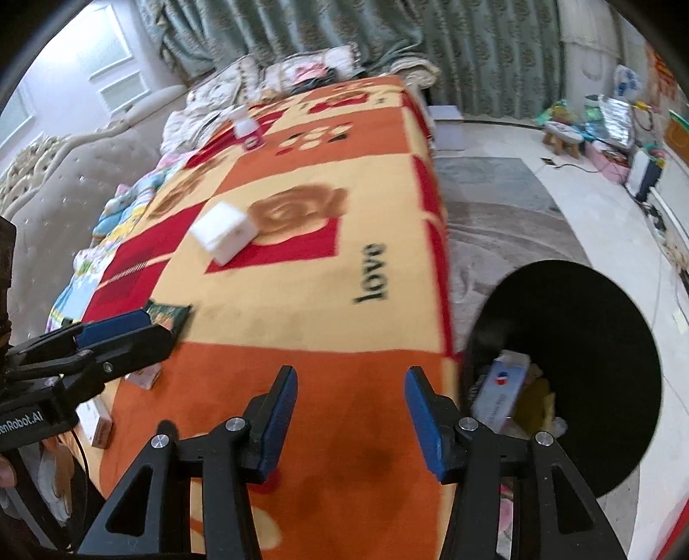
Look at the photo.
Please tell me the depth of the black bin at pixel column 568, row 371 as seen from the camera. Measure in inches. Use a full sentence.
The black bin at pixel column 568, row 371 sits 9.2 in from the camera.
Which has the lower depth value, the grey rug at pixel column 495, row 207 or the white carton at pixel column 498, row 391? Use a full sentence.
For the grey rug at pixel column 495, row 207 versus the white carton at pixel column 498, row 391, closer to the camera is the white carton.
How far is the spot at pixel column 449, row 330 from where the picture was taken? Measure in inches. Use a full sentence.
The spot at pixel column 449, row 330 sits 6.8 in from the camera.
